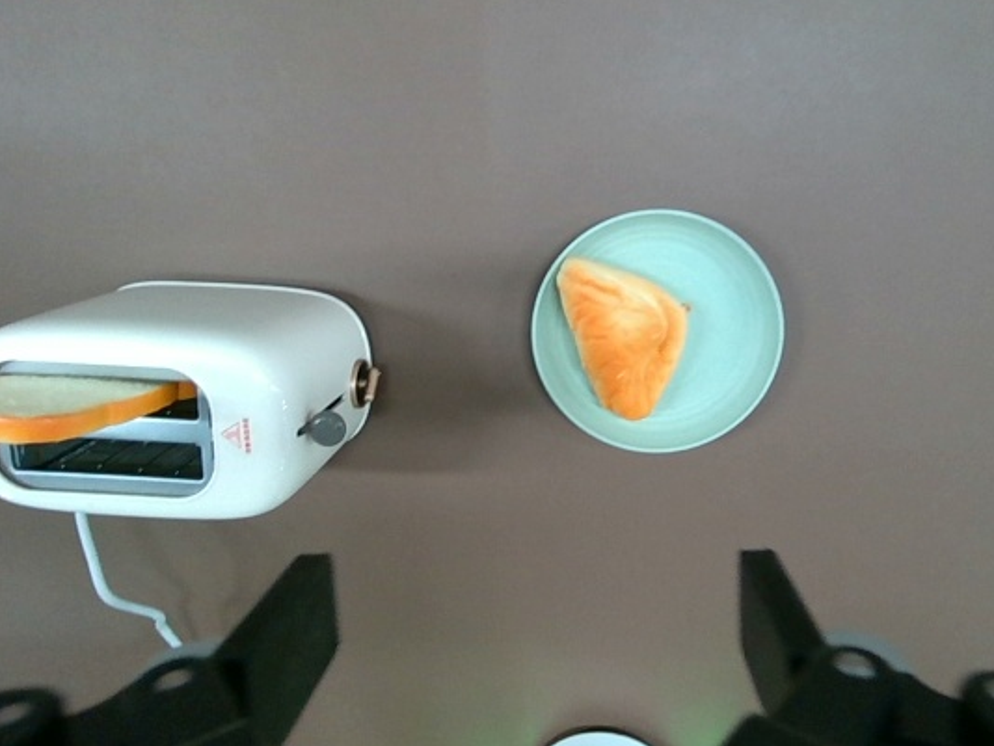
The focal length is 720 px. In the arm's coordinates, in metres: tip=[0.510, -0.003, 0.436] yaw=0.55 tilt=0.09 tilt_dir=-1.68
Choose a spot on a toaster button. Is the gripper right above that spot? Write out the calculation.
Toaster button: pixel (326, 426)
Where the gripper would land: (606, 266)
Error right in the picture: about -0.183 m
Error up in the picture: about -0.087 m
Picture right, in the arm's axes = (cos(yaw), sin(yaw)) = (cos(0.55), sin(0.55)) = (0.853, 0.523)
Picture up, in the arm's axes = (-sin(yaw), cos(yaw)) = (-0.523, 0.853)
Move = error right * picture right + error up * picture up = -0.183 * (0.853, 0.523) + (-0.087) * (-0.523, 0.853) = (-0.111, -0.170) m
New position = tip + move = (0.510, -0.003) + (-0.111, -0.170) = (0.399, -0.173) m
Distance to move = sqrt((-0.111)^2 + (-0.170)^2) = 0.203 m
Lined up (within 0.02 m)? 0.203 >= 0.02, so no
